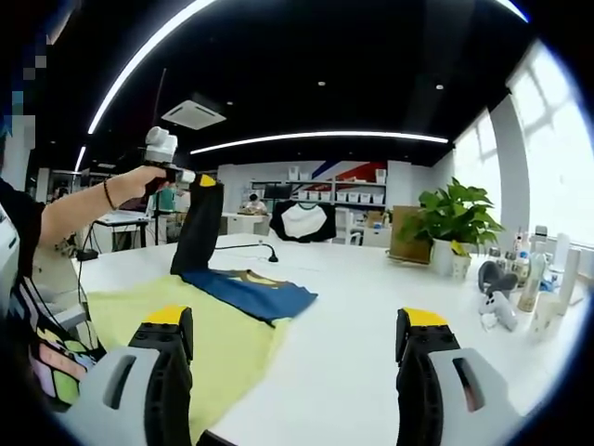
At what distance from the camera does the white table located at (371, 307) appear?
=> 14.5 in.
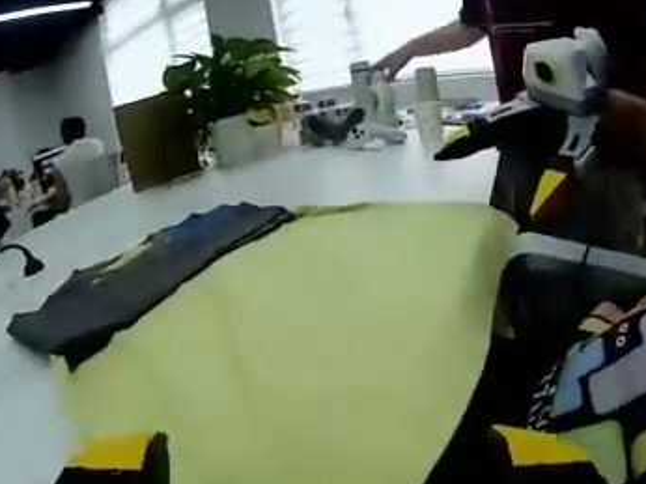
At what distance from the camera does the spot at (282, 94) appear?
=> 40.4 in.
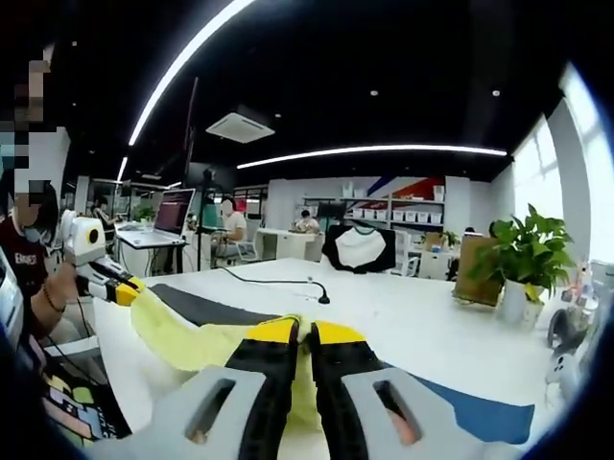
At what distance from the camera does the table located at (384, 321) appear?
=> 18.7 in.
